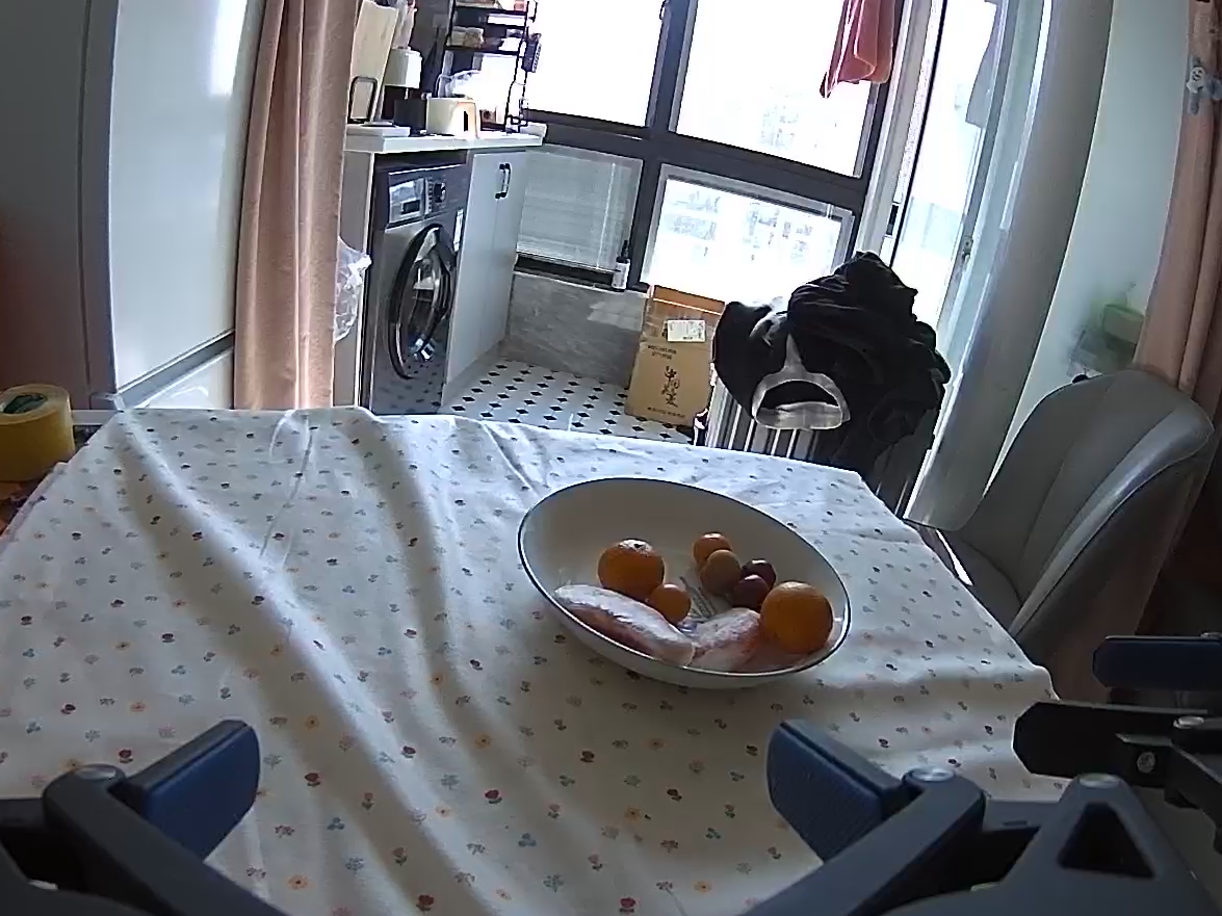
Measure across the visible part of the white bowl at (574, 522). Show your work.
Actual span ≈ 20.2 cm
Edge pixels: (520, 531), (842, 638)
Span in pixels = sqrt((842 - 520)^2 + (638 - 531)^2) = 339 px
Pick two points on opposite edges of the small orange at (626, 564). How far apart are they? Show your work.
Actual span ≈ 4.0 cm
Edge pixels: (601, 555), (663, 579)
Span in pixels = sqrt((663 - 601)^2 + (579 - 555)^2) = 66 px
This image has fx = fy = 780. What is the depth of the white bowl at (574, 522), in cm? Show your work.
Distance = focal length * actual span / span in pixels = 780 * 20.2 / 339 = 46.5 cm
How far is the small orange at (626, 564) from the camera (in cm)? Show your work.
Distance = focal length * actual span / span in pixels = 780 * 4.0 / 66 = 47.3 cm
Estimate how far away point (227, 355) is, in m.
1.264
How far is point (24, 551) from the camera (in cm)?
41.2
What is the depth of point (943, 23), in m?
1.649
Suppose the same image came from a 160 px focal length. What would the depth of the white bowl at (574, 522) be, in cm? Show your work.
Distance = focal length * actual span / span in pixels = 160 * 20.2 / 339 = 9.5 cm
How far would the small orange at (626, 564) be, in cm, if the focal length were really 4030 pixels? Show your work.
Distance = focal length * actual span / span in pixels = 4030 * 4.0 / 66 = 244.2 cm
